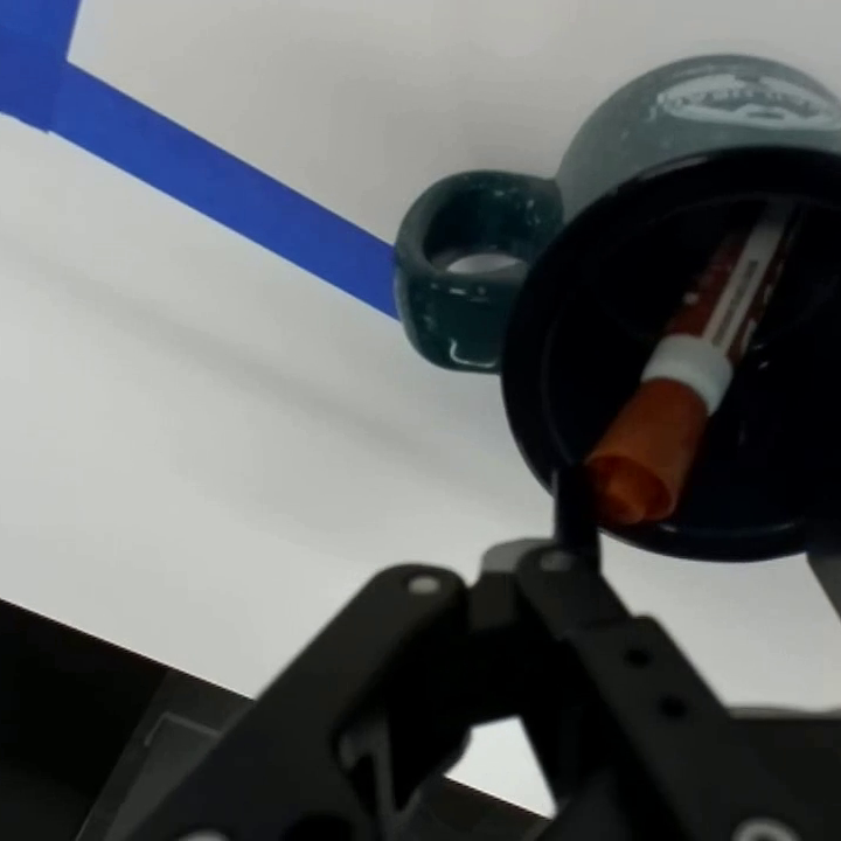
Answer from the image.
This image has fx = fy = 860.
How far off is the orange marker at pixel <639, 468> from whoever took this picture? 16.5 centimeters
